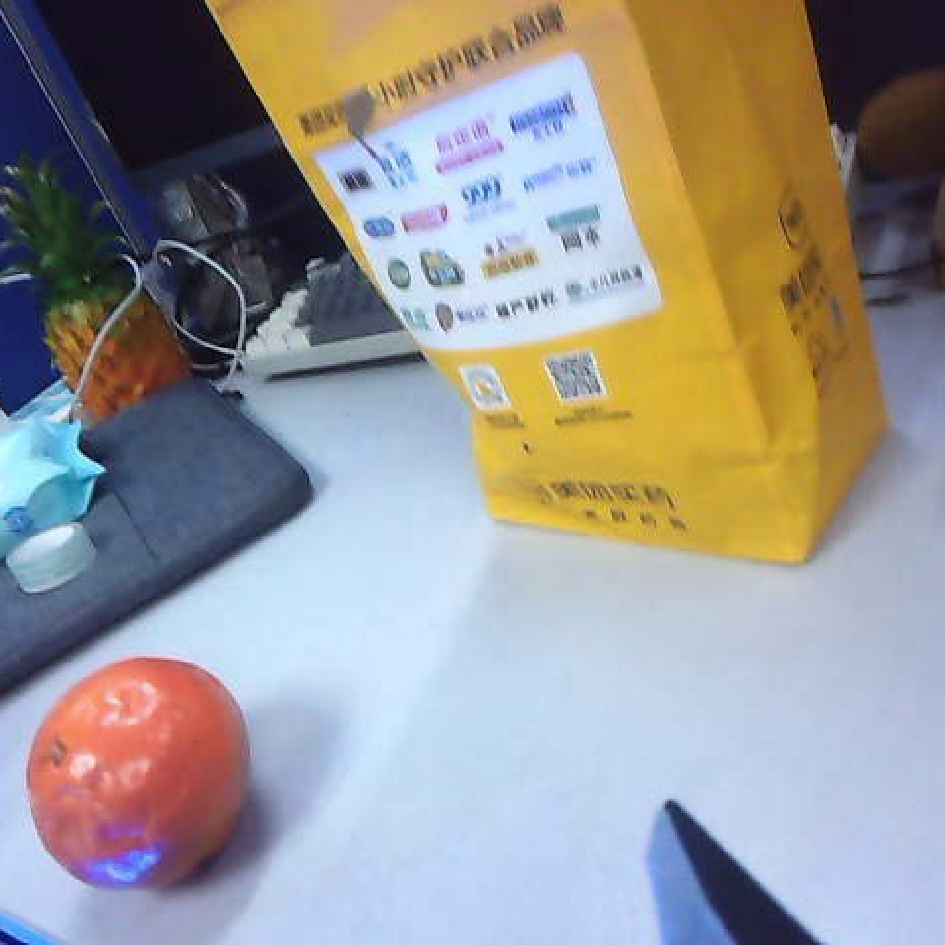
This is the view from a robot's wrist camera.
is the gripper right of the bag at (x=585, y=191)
no
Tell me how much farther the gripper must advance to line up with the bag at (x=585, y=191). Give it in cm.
About 23 cm along the axis.
